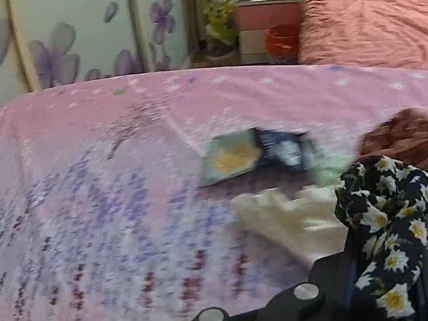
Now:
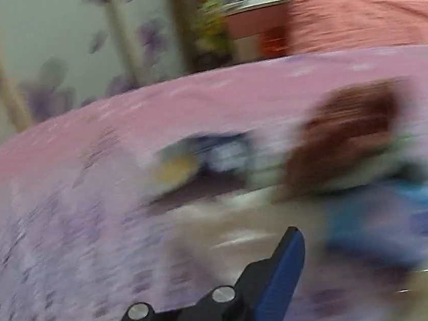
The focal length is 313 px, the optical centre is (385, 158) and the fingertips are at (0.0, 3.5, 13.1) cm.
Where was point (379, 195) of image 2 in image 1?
out of view
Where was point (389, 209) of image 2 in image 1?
out of view
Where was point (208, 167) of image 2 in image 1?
[279, 160]
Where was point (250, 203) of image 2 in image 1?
[321, 198]
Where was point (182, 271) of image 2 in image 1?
[240, 254]
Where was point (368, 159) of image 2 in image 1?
out of view
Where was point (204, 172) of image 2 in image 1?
[268, 164]
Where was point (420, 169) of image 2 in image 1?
out of view
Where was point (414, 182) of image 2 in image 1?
out of view
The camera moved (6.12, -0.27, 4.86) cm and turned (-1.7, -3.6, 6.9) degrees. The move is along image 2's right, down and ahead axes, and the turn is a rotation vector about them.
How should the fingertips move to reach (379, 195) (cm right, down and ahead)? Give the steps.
In image 1: out of view, so can't triangulate
Estimated depth ≈ 19.8 cm
Right of the camera = (x - centre x) * depth / focal length = (379 - 385) * 19.8 / 313 = -0.4 cm
Down from the camera = (y - centre y) * depth / focal length = (195 - 158) * 19.8 / 313 = 2.3 cm
From the fingertips = (right, down, depth) - fingertips = (-0.4, 2.3, 19.8) - (0.0, 3.5, 13.1) = (-0.4, -1.2, 6.7) cm
Between the fingers? no
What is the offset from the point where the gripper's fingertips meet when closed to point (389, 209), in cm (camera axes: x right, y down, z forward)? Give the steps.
In image 1: out of view, so can't triangulate
Estimated depth ≈ 19.3 cm
Right of the camera = (x - centre x) * depth / focal length = (389 - 385) * 19.3 / 313 = 0.2 cm
Down from the camera = (y - centre y) * depth / focal length = (209 - 158) * 19.3 / 313 = 3.1 cm
From the fingertips = (right, down, depth) - fingertips = (0.2, 3.1, 19.3) - (0.0, 3.5, 13.1) = (0.2, -0.4, 6.2) cm
Between the fingers? no
